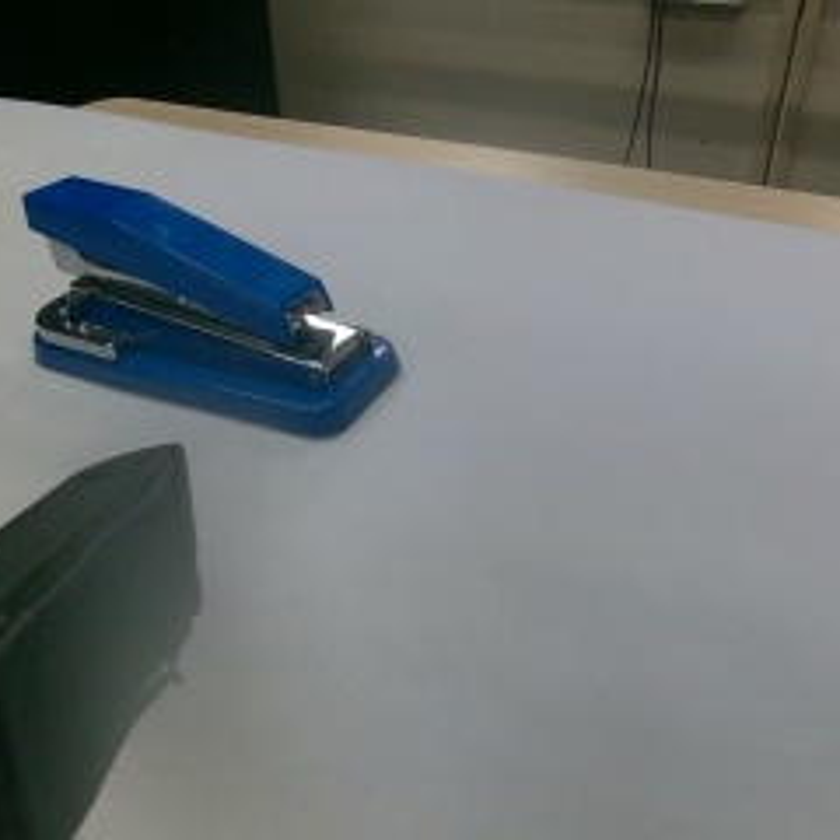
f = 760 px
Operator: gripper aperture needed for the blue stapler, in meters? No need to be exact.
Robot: The blue stapler: about 0.06m.
